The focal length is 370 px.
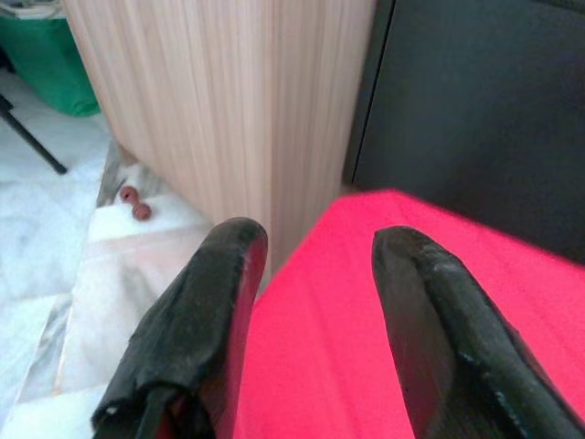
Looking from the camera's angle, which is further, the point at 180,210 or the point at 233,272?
the point at 180,210

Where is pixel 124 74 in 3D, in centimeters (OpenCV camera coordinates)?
(-30.1, -24.9, 67.2)

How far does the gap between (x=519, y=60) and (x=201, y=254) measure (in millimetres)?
430

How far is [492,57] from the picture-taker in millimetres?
396

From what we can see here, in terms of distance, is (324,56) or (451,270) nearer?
(451,270)

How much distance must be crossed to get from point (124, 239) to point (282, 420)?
0.75 metres

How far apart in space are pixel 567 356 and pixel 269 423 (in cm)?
17.9

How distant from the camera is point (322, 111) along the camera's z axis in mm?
504

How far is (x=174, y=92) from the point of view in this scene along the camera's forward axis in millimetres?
570

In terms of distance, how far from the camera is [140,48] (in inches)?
22.44

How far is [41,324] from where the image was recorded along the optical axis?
2.286 feet

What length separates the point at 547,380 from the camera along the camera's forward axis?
5.7cm

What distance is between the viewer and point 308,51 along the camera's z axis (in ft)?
1.38

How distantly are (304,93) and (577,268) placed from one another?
327mm

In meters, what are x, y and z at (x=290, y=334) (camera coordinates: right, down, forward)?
(0.000, 0.073, 0.222)

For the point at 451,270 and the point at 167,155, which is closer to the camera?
the point at 451,270

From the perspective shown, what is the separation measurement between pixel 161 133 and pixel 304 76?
364 mm

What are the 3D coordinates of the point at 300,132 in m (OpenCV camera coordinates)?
(0.012, -0.106, 0.492)

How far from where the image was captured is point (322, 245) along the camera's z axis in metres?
0.27

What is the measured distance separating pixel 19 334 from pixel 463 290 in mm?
841

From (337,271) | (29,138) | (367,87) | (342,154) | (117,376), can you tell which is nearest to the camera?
(117,376)

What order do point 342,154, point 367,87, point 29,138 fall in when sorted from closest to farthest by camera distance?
1. point 367,87
2. point 342,154
3. point 29,138

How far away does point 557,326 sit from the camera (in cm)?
23.2
